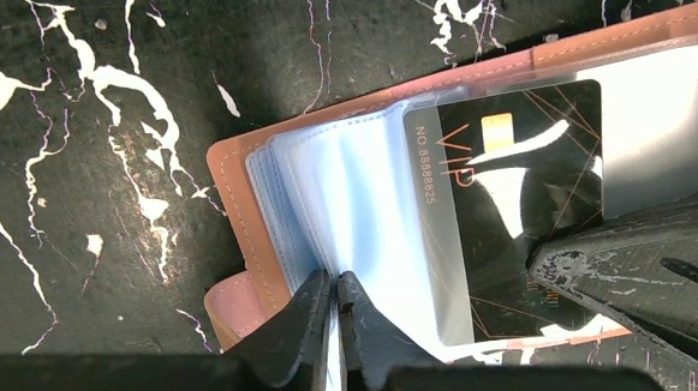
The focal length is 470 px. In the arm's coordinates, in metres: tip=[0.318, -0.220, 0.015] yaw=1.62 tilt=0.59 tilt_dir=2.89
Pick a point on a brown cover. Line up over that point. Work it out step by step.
Brown cover: at (246, 299)
Going straight down, the gripper lands at: (327, 269)
Gap right in the image: about -0.027 m
Gap up in the image: about -0.009 m
Image right, in the arm's axes = (cos(yaw), sin(yaw)) = (cos(1.62), sin(1.62)) = (-0.049, 0.999)
Image up, in the arm's axes = (-sin(yaw), cos(yaw)) = (-0.999, -0.049)
Move = gap right * image right + gap up * image up = -0.027 * (-0.049, 0.999) + (-0.009) * (-0.999, -0.049) = (0.010, -0.027) m
New position = tip + move = (0.318, -0.220) + (0.010, -0.027) = (0.328, -0.247) m
Distance to move = sqrt(0.010^2 + (-0.027)^2) = 0.029 m
Lined up to begin with (within 0.02 m)? 0.029 >= 0.02, so no
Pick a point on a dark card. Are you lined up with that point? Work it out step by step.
Dark card: at (506, 164)
Going straight down, the gripper lands at: (327, 269)
Gap right in the image: about 0.050 m
Gap up in the image: about 0.038 m
Image right, in the arm's axes = (cos(yaw), sin(yaw)) = (cos(1.62), sin(1.62)) = (-0.049, 0.999)
Image up, in the arm's axes = (-sin(yaw), cos(yaw)) = (-0.999, -0.049)
Move = gap right * image right + gap up * image up = 0.050 * (-0.049, 0.999) + 0.038 * (-0.999, -0.049) = (-0.040, 0.048) m
New position = tip + move = (0.318, -0.220) + (-0.040, 0.048) = (0.278, -0.172) m
Distance to move = sqrt((-0.040)^2 + 0.048^2) = 0.062 m
Lined up (within 0.02 m)? 0.062 >= 0.02, so no
